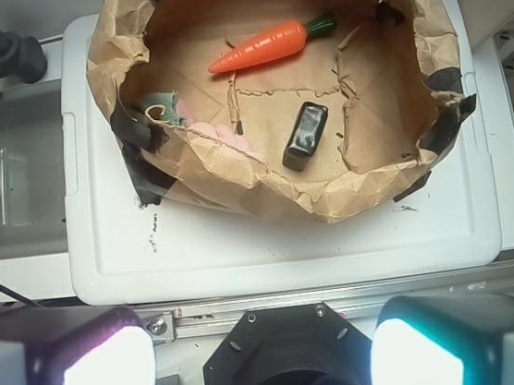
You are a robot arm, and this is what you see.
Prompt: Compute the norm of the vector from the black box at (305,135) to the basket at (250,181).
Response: Estimated: 0.103 m.

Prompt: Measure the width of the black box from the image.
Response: 0.023 m or so.

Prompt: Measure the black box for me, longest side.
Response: Roughly 0.057 m.

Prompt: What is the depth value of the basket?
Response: The depth is 0.165 m.

